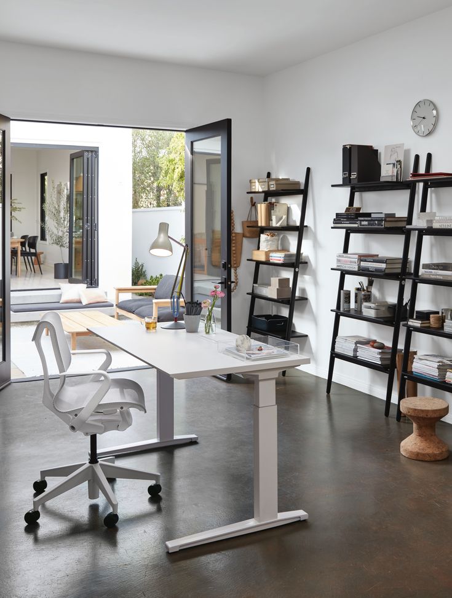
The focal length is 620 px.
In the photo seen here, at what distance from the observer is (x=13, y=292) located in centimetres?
1032

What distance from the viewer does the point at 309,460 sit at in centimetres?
391

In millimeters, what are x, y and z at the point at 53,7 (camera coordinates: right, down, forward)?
(-1277, -2167, 4586)

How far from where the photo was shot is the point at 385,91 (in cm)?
509

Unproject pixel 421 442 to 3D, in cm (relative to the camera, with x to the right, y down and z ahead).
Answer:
(126, 93, 397)

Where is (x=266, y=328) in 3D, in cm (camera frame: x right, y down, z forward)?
(41, 30, 622)

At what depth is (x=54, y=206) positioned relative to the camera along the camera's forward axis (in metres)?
12.9

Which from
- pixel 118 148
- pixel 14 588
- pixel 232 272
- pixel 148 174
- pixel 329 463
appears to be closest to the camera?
pixel 14 588

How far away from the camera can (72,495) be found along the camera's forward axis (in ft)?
11.2

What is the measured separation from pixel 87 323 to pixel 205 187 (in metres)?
2.32

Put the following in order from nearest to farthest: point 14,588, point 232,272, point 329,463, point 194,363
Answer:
point 14,588
point 194,363
point 329,463
point 232,272

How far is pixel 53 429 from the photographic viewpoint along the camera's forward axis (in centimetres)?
447

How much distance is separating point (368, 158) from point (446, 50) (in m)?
0.99

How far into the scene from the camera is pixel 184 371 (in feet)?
9.10

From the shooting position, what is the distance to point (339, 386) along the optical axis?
5.70m

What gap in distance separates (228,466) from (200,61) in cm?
411

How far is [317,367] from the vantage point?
6180 millimetres

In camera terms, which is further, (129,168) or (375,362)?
(129,168)

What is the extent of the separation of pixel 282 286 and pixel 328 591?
399 cm

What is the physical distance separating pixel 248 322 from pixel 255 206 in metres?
1.26

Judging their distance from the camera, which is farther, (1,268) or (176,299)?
(1,268)

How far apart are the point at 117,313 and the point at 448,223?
5642mm

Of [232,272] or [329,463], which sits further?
[232,272]
